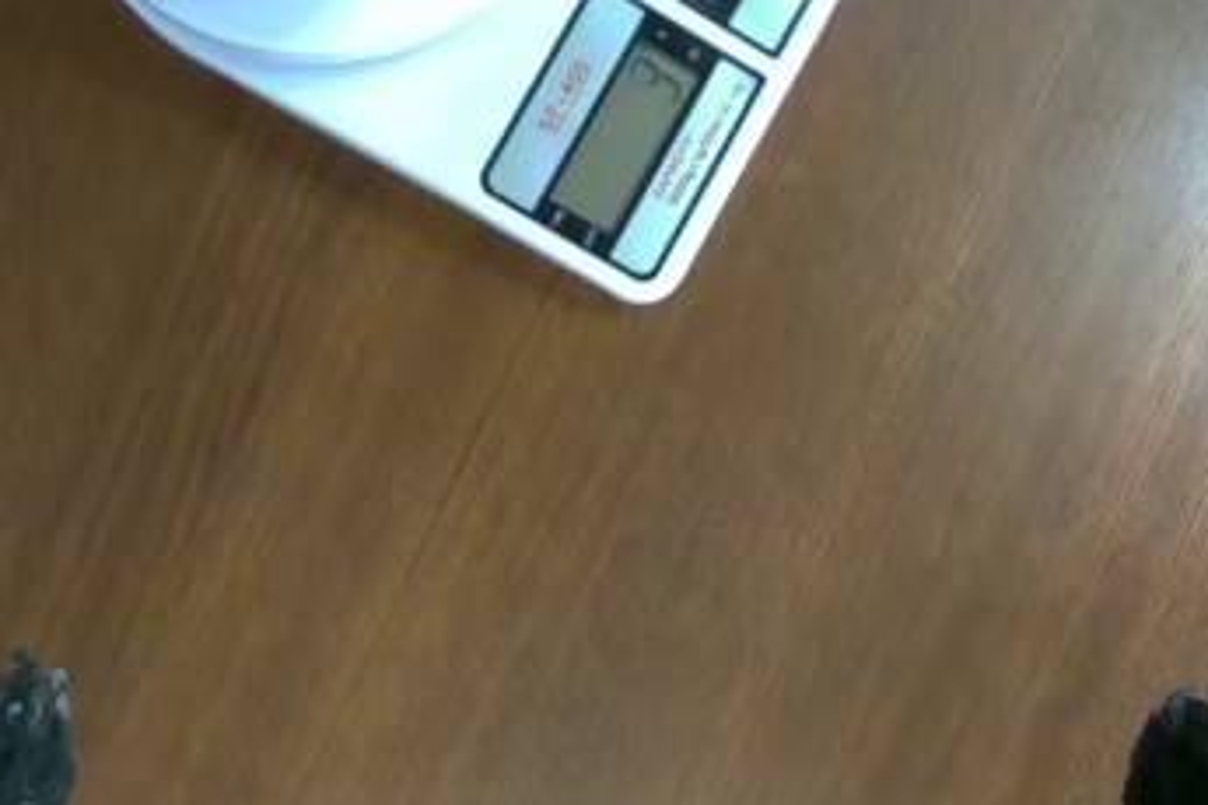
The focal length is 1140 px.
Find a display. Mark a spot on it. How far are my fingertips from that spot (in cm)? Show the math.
Where the fingertips would meet: at (606, 750), depth ≈ 9.5 cm
Display: at (653, 89), depth ≈ 31.7 cm
Forward = object depth - fingertip depth = 31.7 - 9.5 = 22.2 cm
Right of the fingertips ≈ 1.1 cm
Down from the fingertips ≈ -10.6 cm
Straight-line distance = √(forward² + right² + down²) = √(22.2² + 1.1² + (-10.6)²) = 24.6 cm
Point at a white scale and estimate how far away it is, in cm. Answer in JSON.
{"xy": [540, 43], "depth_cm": 31.2}
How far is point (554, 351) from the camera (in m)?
0.331
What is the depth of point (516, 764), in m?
0.325
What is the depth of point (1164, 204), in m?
0.337
